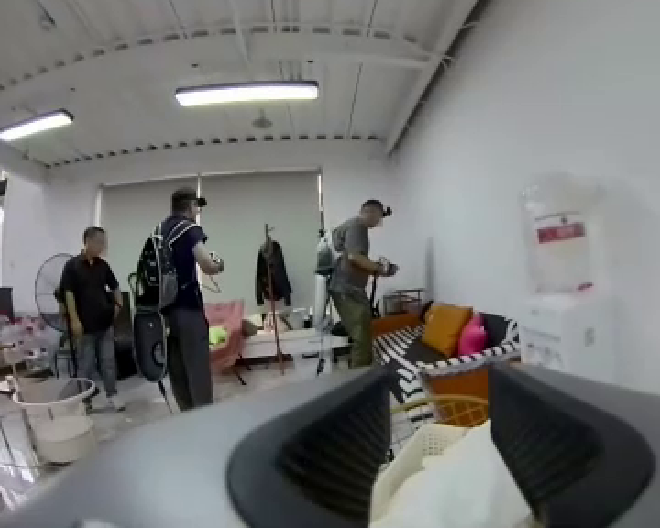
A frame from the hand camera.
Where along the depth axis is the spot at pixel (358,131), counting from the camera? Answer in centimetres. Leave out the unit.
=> 340.4
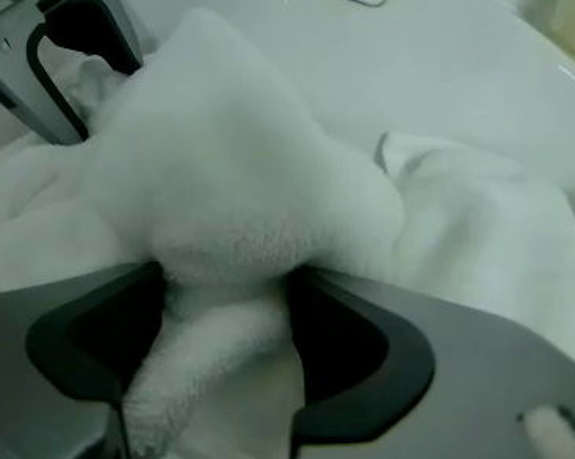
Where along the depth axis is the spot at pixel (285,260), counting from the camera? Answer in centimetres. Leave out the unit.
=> 8.6
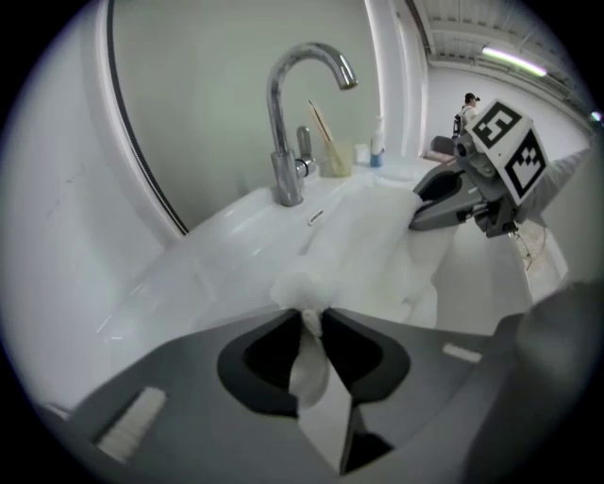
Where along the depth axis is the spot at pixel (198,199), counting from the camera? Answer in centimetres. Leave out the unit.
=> 32.3
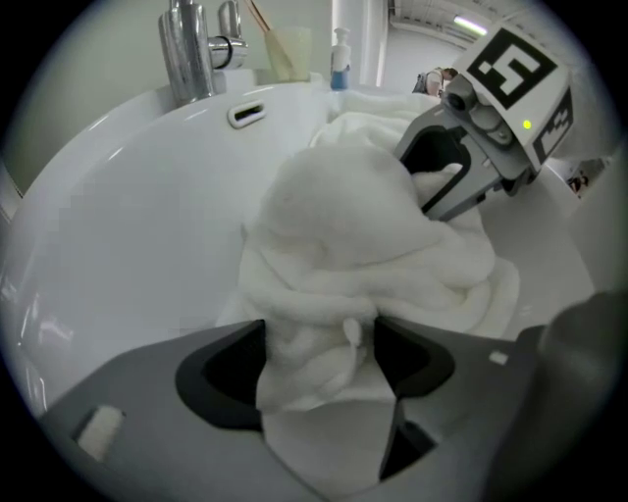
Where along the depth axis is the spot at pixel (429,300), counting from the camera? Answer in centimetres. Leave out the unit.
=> 9.4
